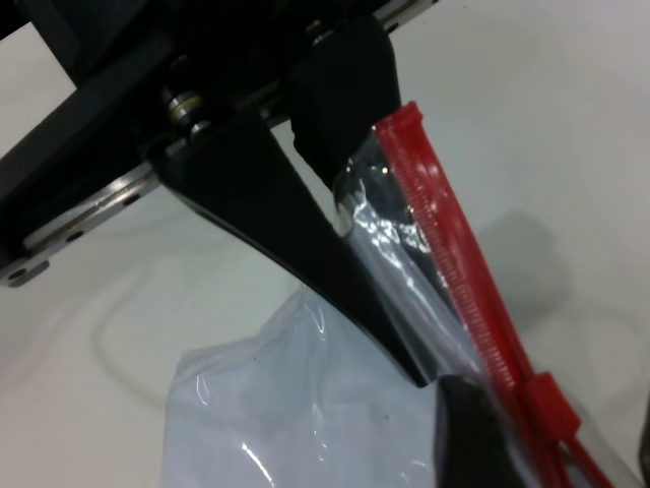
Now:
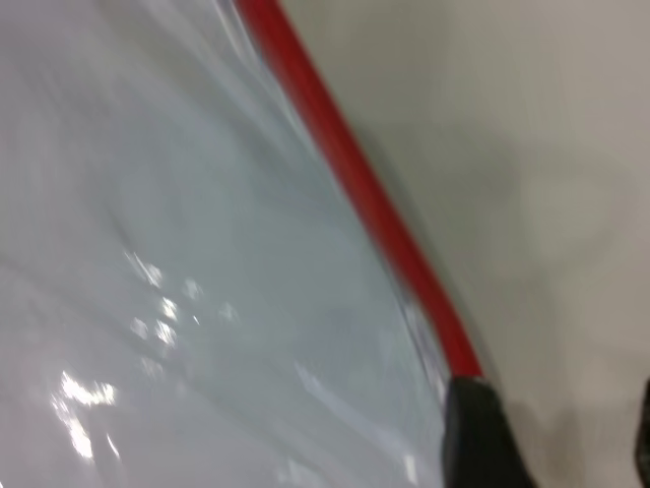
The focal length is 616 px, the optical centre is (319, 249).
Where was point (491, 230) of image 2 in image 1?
out of view
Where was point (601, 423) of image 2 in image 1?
out of view
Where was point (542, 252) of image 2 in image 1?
out of view
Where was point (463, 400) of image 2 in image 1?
on the gripper
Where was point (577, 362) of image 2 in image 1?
out of view
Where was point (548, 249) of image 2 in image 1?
out of view
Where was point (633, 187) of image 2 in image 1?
out of view
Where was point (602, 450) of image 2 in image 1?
out of view
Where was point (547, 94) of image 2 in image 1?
out of view
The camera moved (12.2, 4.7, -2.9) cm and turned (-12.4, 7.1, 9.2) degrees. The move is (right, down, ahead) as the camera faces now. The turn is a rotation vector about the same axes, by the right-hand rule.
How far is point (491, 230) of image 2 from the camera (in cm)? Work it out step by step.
Same point in image 1: out of view, so can't triangulate
Depth ≈ 20.8 cm
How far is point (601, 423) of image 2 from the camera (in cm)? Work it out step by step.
Same point in image 1: out of view, so can't triangulate
Depth ≈ 18.6 cm
